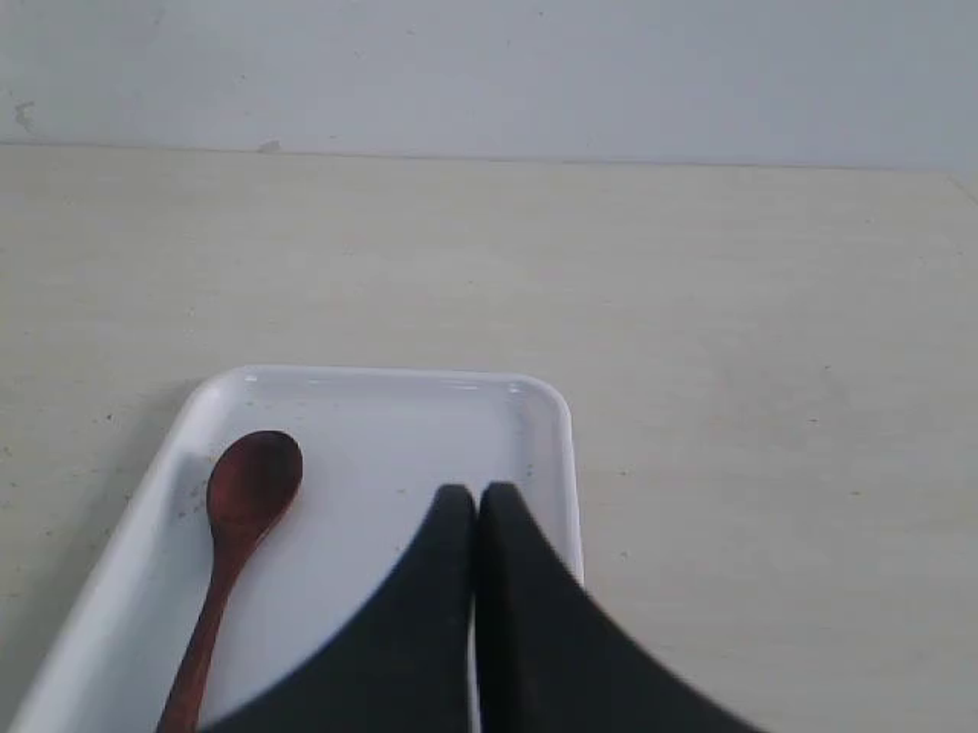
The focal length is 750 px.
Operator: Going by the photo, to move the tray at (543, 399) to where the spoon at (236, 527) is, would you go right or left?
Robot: left
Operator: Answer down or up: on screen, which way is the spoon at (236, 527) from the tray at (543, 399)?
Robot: down
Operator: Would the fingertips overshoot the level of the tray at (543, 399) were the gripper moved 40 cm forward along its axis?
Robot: Yes
